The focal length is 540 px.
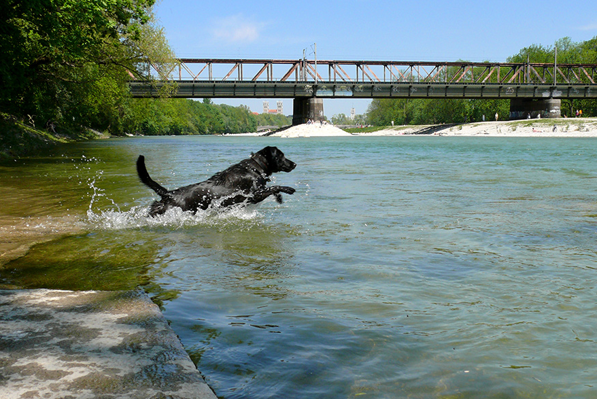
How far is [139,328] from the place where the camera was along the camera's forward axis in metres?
3.00

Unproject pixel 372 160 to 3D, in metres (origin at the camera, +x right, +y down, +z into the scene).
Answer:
(3.27, -1.74, 24.02)

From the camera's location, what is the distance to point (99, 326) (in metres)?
2.99

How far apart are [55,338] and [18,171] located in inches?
581

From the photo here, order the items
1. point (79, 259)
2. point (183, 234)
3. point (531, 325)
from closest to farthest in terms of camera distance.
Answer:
point (531, 325), point (79, 259), point (183, 234)

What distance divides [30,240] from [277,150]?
4082 millimetres

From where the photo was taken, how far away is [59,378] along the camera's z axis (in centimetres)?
232

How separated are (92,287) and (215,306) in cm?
112

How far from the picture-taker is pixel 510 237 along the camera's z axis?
6.28m

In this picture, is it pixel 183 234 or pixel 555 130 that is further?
pixel 555 130

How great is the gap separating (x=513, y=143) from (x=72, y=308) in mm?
47949

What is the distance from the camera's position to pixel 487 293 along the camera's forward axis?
413 centimetres

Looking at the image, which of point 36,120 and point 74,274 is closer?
point 74,274

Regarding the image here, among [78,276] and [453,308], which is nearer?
[453,308]

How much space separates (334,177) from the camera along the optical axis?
599 inches

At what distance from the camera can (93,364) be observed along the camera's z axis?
248 cm

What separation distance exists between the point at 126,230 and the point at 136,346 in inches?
176

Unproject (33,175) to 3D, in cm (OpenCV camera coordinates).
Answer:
(-705, -63, 1468)

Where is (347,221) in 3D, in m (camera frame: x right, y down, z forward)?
(0.68, 0.31, 7.49)

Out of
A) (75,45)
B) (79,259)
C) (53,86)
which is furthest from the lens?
(53,86)

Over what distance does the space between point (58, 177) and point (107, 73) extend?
18.0m

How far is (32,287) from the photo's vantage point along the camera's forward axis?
13.8 feet

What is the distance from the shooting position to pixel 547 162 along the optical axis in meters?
21.0
